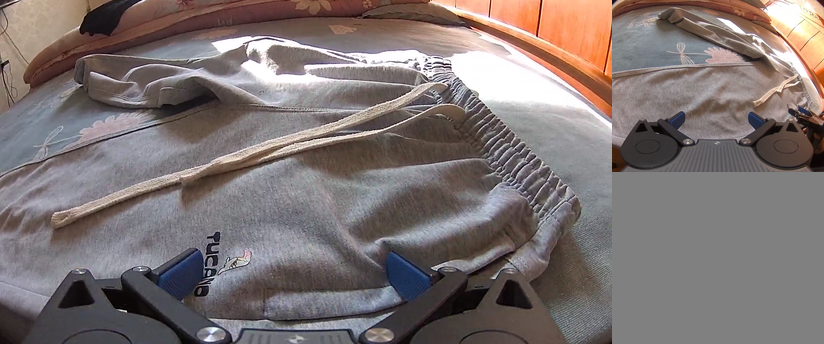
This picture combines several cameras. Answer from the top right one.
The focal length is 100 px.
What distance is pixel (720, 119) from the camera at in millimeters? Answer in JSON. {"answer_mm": 199}
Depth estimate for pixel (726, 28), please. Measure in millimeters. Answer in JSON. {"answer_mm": 445}
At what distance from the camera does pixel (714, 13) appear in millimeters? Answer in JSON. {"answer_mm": 610}
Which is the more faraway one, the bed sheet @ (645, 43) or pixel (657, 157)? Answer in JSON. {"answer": "bed sheet @ (645, 43)"}
